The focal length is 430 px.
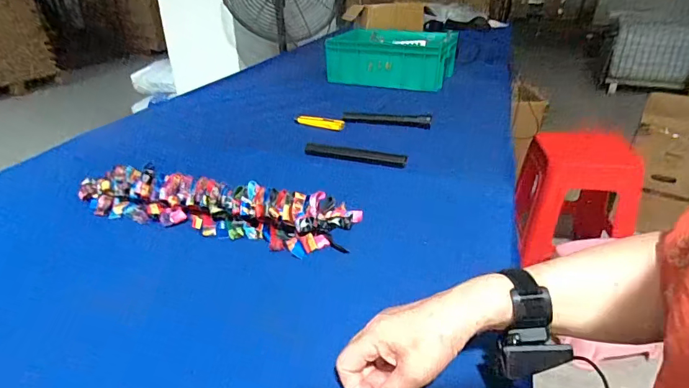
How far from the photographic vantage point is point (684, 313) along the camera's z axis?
0.258 m

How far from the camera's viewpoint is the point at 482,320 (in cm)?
37.5

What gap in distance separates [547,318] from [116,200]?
680 millimetres

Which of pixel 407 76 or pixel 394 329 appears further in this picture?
pixel 407 76

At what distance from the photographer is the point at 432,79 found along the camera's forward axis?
1419 millimetres

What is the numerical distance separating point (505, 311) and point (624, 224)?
1.837 metres

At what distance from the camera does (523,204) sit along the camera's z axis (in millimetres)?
1557

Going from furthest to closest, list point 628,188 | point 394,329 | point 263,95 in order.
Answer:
point 628,188
point 263,95
point 394,329

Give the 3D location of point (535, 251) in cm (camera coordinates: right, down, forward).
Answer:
(71.8, 21.5, 159.5)

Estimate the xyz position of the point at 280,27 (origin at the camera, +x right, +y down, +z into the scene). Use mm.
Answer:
(-300, -774, 1983)

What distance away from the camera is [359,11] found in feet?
6.768

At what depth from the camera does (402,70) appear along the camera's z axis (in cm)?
140.6

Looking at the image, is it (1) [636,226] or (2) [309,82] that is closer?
(2) [309,82]

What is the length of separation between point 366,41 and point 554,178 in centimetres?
81.8

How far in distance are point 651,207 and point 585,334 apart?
1800mm

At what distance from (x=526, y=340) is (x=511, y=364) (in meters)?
0.027

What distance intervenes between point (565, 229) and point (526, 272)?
1643 mm

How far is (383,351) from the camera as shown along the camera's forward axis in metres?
0.385

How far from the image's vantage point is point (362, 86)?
57.83 inches

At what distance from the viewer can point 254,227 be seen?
65.0cm

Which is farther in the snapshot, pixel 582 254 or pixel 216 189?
pixel 216 189

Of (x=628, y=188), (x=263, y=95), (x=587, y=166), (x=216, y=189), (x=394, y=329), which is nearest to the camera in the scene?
(x=394, y=329)

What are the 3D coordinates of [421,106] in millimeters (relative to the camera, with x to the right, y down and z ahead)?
(270, -308, 1500)
